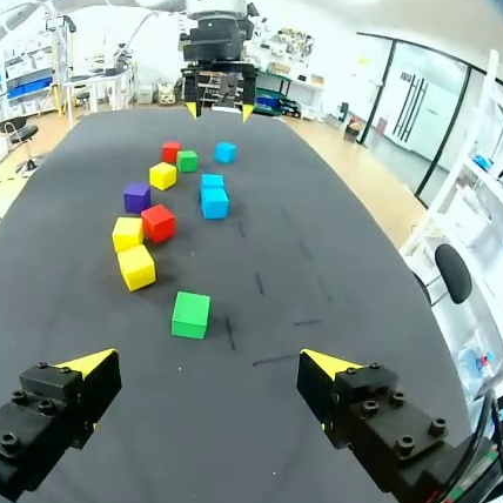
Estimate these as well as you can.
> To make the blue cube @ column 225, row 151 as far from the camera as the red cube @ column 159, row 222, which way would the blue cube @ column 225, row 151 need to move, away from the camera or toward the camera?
toward the camera
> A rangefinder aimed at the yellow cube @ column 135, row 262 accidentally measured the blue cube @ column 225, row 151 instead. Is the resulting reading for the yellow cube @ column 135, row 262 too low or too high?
too high
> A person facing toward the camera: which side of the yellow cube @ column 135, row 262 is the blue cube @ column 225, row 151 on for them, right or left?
left
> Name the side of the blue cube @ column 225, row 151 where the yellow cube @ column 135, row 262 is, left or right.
left
